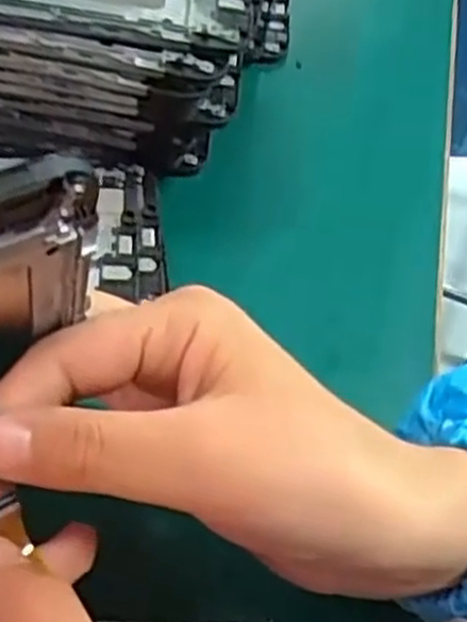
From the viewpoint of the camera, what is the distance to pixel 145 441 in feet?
0.618

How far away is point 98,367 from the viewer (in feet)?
0.672

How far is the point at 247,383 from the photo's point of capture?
0.205 m

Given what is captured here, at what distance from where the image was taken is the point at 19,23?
0.931 feet

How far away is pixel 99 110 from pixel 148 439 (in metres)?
0.164

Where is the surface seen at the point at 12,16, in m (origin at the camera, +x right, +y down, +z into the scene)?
(-0.075, -0.100, 0.282)

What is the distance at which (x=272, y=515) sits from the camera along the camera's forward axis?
0.632 ft

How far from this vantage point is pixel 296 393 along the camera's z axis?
8.28 inches

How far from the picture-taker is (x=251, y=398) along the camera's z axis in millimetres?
202

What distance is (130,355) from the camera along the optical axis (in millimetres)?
206

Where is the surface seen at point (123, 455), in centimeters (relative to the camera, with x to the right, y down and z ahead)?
(-2.5, 3.3, 18.7)

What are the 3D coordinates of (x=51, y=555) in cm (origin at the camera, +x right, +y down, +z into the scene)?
(-4.5, 6.1, 20.2)

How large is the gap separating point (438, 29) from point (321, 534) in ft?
1.167

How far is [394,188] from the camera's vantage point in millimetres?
472
